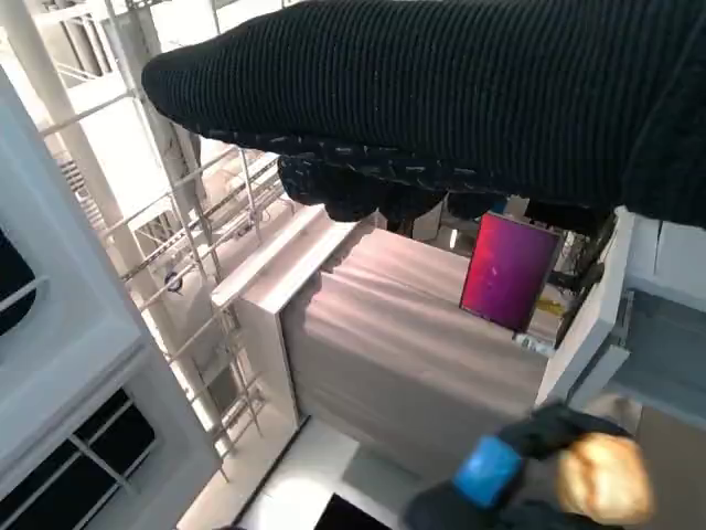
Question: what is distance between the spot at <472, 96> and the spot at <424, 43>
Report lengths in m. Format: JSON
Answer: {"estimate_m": 0.01}

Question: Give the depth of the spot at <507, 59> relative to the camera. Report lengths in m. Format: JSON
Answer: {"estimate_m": 0.06}

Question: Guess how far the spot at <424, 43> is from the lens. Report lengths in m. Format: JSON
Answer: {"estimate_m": 0.07}

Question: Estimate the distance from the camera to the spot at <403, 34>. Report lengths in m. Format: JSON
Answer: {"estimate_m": 0.07}

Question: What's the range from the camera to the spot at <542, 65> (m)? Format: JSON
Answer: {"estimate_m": 0.06}

